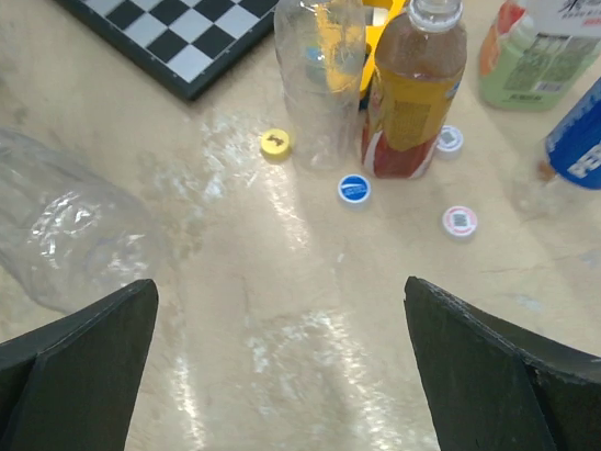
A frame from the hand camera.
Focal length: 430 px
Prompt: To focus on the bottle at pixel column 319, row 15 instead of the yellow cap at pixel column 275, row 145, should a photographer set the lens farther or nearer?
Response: nearer

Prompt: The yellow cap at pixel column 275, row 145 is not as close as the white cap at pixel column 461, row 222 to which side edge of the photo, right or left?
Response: right

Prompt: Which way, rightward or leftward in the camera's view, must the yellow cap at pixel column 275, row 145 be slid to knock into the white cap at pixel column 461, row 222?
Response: rightward

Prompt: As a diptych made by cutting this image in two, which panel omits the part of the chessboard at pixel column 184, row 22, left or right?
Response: right

